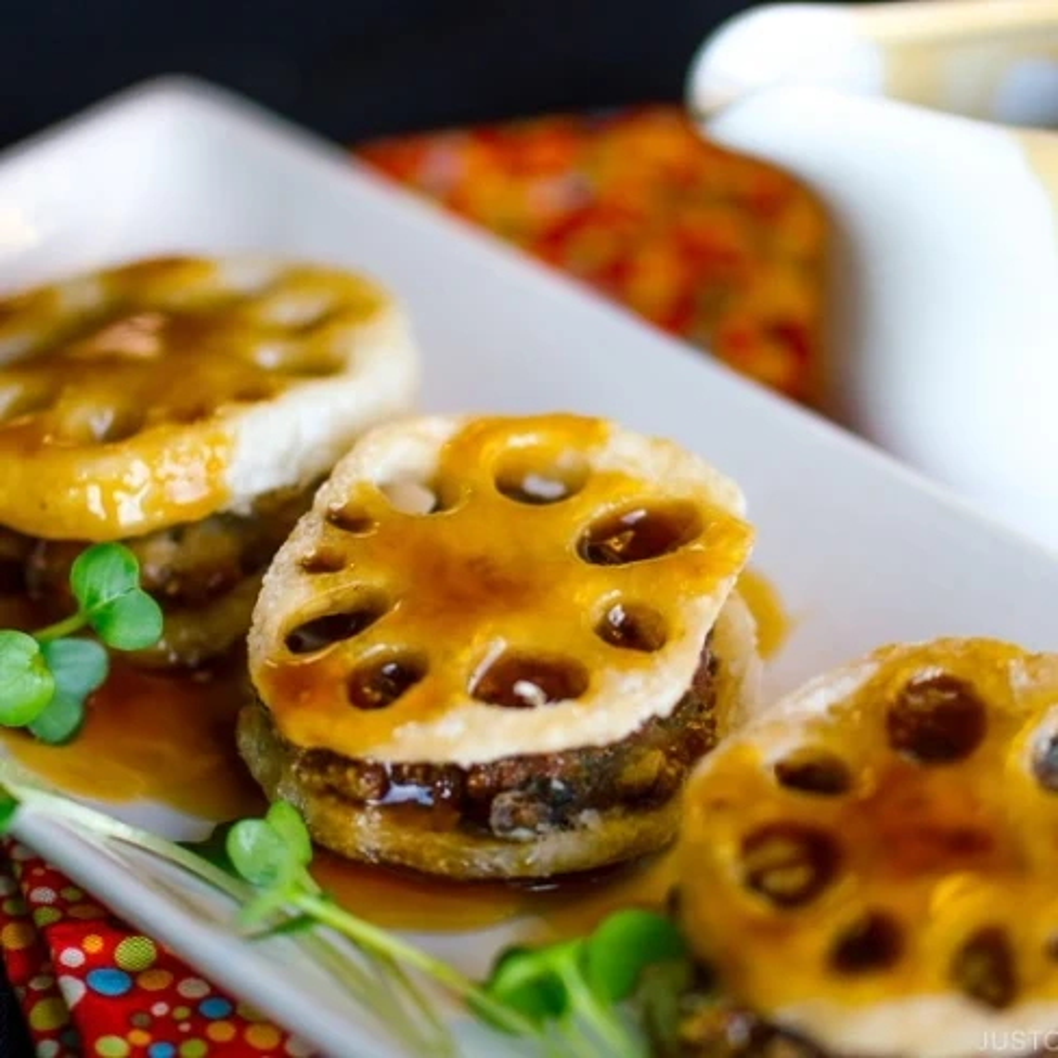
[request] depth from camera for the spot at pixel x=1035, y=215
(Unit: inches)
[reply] 13.7 inches.
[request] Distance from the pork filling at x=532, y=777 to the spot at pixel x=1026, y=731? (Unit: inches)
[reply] 2.1 inches.
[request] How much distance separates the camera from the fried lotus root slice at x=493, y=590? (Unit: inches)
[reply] 12.2 inches.
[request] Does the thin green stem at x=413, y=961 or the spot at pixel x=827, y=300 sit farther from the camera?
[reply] The spot at pixel x=827, y=300.
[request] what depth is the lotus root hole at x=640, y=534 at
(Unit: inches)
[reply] 12.8 inches.
